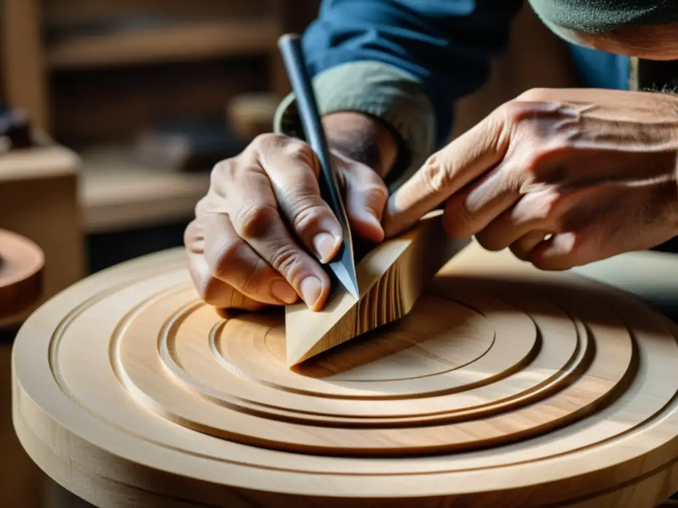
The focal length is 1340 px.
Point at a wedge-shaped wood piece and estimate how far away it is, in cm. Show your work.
Pixel: (375, 290)
Endpoints: (287, 355), (447, 235)
Size in pixels = √((447 − 287)² + (355 − 235)²) = 200 px
True size ≈ 11.0 cm
Depth = focal length × true size / size in pixels = 1340 × 11.0 / 200 = 73.7 cm
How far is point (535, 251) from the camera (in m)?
0.796
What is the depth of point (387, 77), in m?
0.940
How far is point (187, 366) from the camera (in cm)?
70.0
